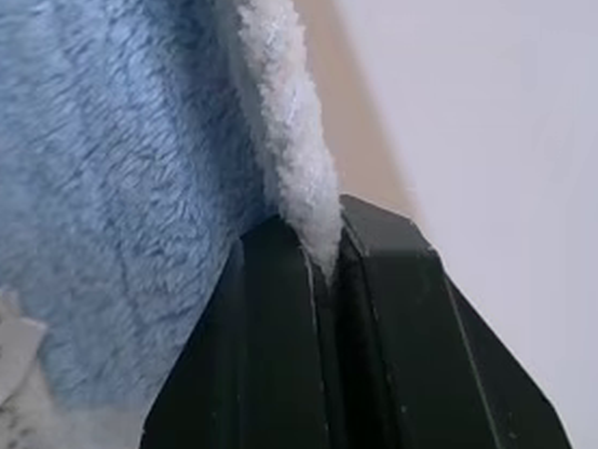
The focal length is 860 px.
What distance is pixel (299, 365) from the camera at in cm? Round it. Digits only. 7
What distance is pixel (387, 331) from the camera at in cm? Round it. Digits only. 7
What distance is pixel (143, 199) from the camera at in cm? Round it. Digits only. 10
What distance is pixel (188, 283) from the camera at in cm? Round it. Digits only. 10
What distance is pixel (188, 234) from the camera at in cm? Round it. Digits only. 10
